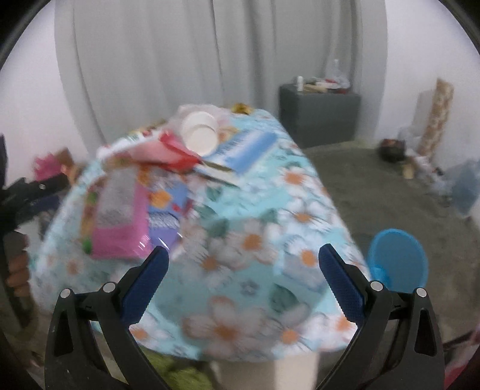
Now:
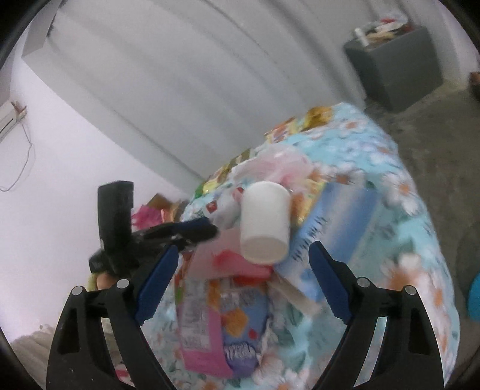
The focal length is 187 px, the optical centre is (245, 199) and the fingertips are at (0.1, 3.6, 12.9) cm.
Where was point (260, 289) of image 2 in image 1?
[181, 181]
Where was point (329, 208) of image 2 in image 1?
[244, 136]
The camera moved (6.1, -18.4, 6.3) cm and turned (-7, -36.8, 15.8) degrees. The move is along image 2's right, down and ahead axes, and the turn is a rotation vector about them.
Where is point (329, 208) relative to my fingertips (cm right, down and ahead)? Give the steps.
Same point in image 1: (244, 136)
Lens distortion: small
Without the rotation = (244, 136) rotated by (7, 36.8, -15.8) degrees = (357, 76)
Disparity in y = 76 - 208 = -132 px
Pixels from centre = 76 - 199 = -123 px
Depth = (focal length * move down - pixels from centre * move ahead) / disparity = (187 * (-18.4) - (-123) * 6.3) / (-132) = (-3440.8 - (-774.9)) / (-132) = -2665.9 / (-132) = 20.2 cm
Right of the camera ≈ 9.8 cm
Down from the camera ≈ 1.1 cm
From the fingertips = (right, down, depth) - fingertips = (9.8, 1.1, 20.2) - (0.1, 3.6, 12.9) = (9.7, -2.5, 7.3) cm
Between the fingers? no
